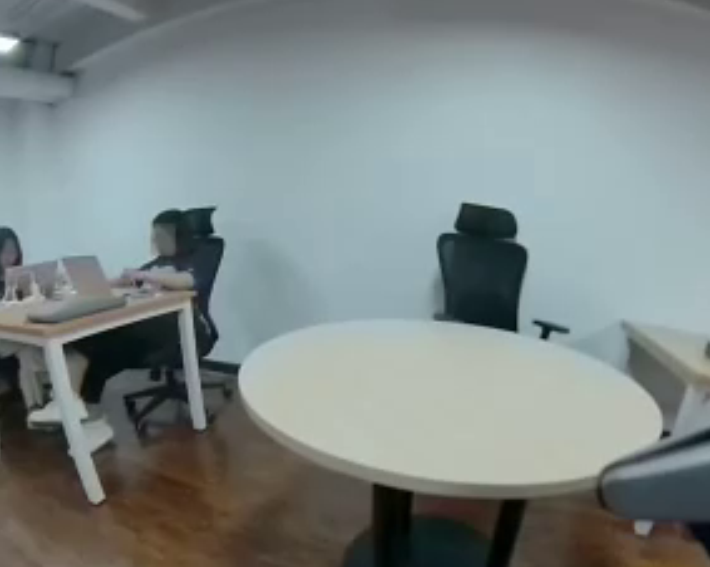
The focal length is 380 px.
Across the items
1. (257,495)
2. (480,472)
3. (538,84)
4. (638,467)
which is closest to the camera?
(638,467)

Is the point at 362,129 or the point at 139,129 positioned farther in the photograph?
the point at 139,129

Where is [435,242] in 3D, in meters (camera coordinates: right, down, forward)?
(0.393, -0.215, 1.913)

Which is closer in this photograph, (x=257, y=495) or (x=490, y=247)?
(x=257, y=495)

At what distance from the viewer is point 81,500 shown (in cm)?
114.2

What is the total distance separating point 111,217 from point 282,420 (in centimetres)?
260.4

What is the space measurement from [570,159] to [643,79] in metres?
0.578

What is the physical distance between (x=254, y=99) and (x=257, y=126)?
6.23 inches

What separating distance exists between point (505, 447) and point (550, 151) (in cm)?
168.7

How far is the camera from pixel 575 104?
1653 mm

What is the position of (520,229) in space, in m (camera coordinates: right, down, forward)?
(0.790, -0.292, 1.788)

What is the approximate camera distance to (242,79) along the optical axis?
7.025ft

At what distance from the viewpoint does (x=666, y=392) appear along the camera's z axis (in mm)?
1569

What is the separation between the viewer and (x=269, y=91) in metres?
2.098

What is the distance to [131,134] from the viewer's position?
2409 millimetres

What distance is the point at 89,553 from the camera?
2.936ft

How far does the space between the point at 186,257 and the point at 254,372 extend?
4.387 ft

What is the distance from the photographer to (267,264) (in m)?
2.205

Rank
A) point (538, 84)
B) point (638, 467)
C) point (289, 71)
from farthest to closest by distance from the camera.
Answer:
point (289, 71) → point (538, 84) → point (638, 467)

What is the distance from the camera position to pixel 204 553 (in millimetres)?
950

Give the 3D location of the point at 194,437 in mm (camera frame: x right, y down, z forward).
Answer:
(-775, 678, 1646)

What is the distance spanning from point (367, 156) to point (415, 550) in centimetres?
178.3

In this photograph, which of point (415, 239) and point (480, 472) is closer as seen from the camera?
point (480, 472)
